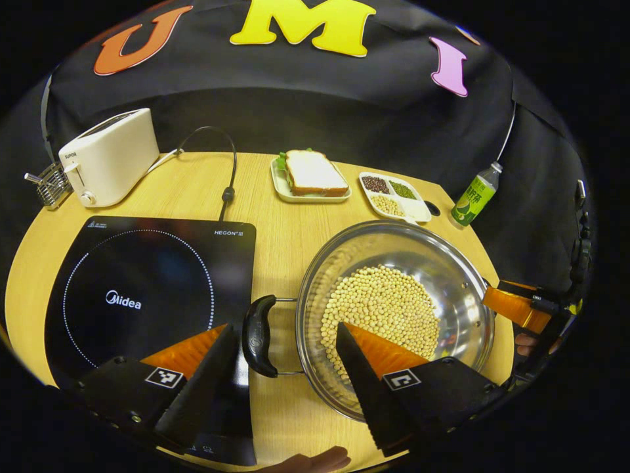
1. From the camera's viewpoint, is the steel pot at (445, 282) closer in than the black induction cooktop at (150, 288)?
no
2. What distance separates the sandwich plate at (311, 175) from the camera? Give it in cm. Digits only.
34.3
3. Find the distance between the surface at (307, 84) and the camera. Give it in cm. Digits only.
37.2
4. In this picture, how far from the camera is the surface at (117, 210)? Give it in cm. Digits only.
23.1
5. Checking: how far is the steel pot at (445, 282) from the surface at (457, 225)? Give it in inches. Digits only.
8.8
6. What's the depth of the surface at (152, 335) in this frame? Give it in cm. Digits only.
11.3
